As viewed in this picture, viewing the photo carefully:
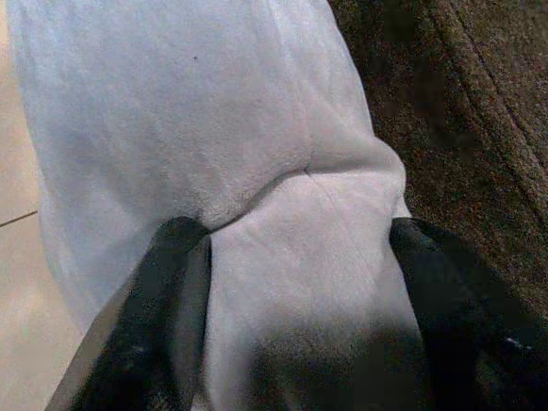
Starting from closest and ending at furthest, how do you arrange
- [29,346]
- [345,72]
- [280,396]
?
[280,396], [345,72], [29,346]

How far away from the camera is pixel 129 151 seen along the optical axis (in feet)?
0.285

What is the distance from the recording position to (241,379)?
7.8 centimetres

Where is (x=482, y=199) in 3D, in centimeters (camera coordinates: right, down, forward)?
(6.4, -0.2, 11.9)

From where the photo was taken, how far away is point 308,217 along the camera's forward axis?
0.089 metres

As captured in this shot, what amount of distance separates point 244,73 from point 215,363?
0.205ft

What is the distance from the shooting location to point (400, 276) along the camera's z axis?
3.37 inches

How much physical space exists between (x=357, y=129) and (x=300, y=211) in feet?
0.095

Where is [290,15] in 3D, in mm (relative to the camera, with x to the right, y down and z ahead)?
(4, -46, 91)

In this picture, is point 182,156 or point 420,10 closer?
point 182,156

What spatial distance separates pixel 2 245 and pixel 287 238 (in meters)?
0.437

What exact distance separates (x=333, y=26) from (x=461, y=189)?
0.217 ft

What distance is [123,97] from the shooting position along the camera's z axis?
0.271 ft

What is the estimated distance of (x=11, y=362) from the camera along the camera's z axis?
37.8 cm

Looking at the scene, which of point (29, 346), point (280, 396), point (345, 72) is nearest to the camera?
point (280, 396)

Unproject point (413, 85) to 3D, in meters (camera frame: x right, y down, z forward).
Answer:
(0.048, -0.041, 0.132)

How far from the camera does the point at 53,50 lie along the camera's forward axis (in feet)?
0.282

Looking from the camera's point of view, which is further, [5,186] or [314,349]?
[5,186]

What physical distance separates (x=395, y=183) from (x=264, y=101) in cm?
4.3

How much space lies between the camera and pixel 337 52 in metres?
0.104

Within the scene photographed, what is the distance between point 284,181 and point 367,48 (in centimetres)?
8.9

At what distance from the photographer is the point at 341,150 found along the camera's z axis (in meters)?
0.096

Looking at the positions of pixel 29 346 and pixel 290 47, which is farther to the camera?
pixel 29 346
